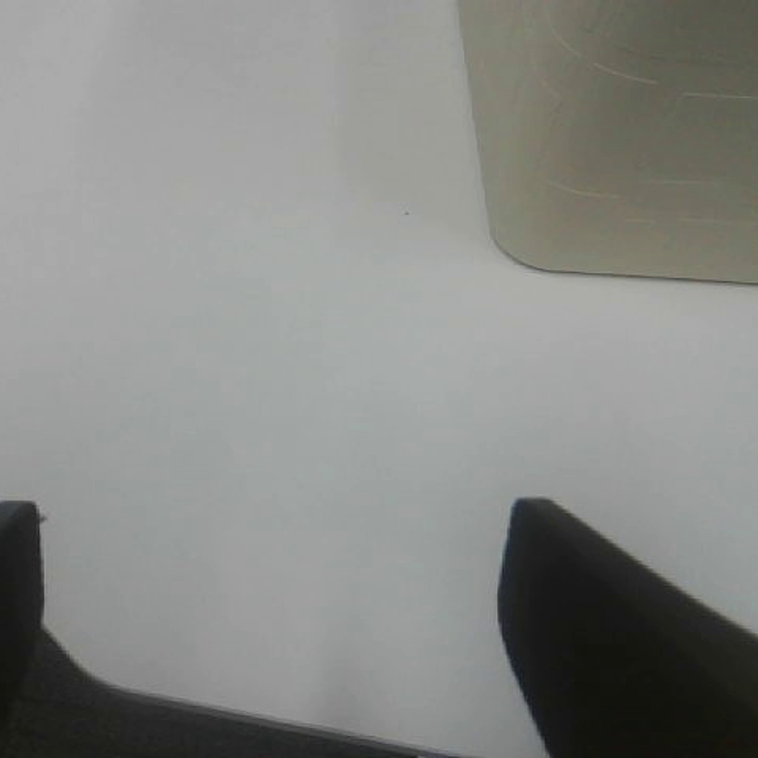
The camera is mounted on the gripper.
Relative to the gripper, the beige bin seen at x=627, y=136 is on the right.
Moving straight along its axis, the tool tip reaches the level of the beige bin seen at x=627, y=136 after 23.2cm.
